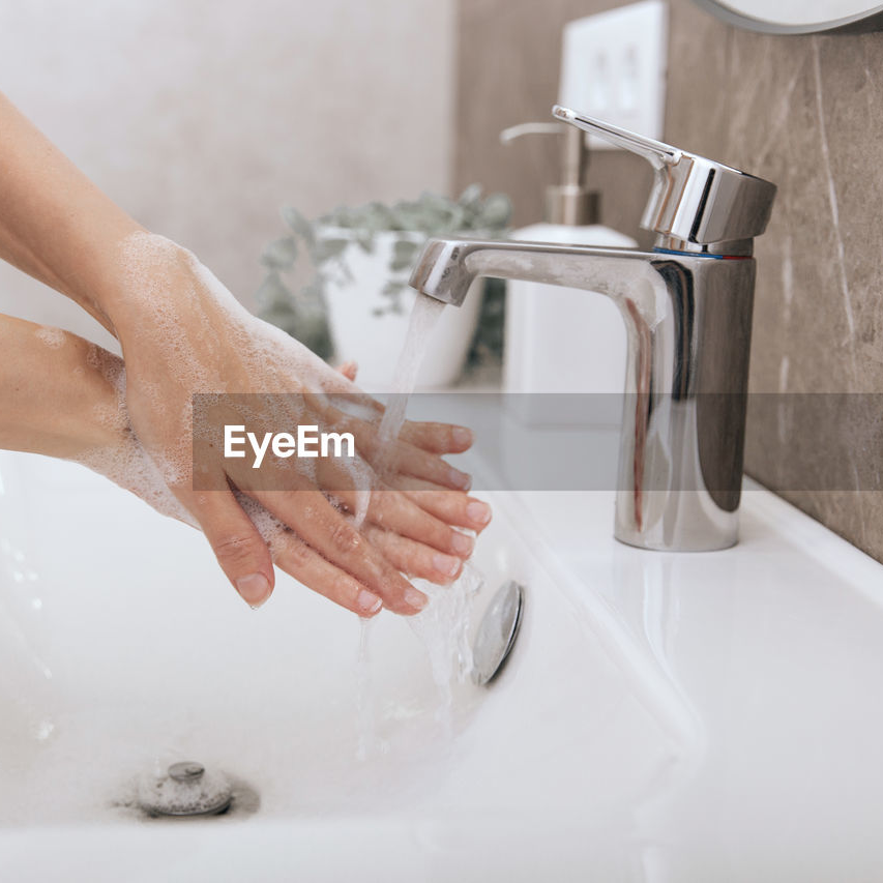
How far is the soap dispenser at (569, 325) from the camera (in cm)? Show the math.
Edge pixels: (567, 124), (569, 427)
Physical size ≈ 21.9 cm
Size in pixels = sqrt((569 - 567)^2 + (427 - 124)^2) = 303 px
Focal length ≈ 1090 px
Distance from the camera = focal length * physical size / size in pixels = 1090 * 21.9 / 303 = 78.8 cm
